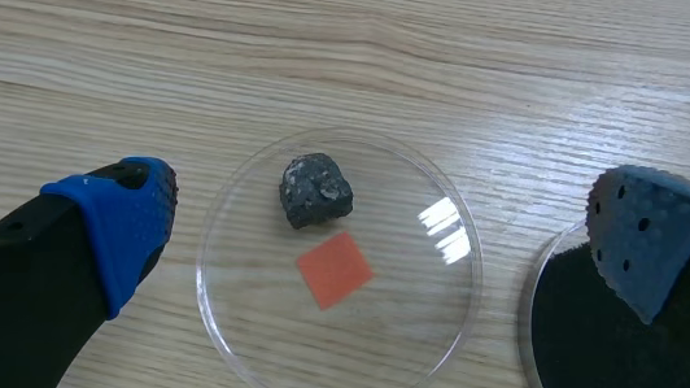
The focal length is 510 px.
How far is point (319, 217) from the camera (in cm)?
17.1
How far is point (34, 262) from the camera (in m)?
0.074
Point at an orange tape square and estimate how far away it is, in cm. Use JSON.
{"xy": [336, 269], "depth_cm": 17.1}
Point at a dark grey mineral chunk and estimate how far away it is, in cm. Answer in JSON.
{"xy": [315, 194], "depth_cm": 16.6}
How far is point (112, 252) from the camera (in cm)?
9.3
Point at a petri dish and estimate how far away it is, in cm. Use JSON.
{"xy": [350, 357], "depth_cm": 16.2}
